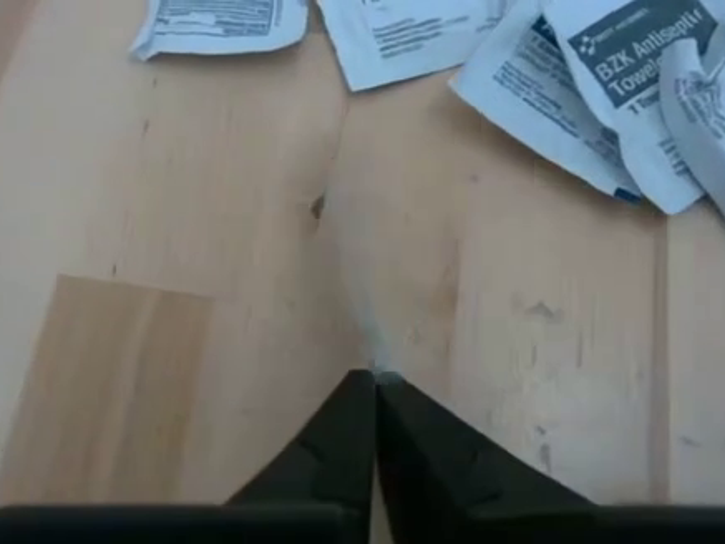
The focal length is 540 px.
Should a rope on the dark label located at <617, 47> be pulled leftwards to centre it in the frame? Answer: Yes
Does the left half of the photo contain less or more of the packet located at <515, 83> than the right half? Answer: Less
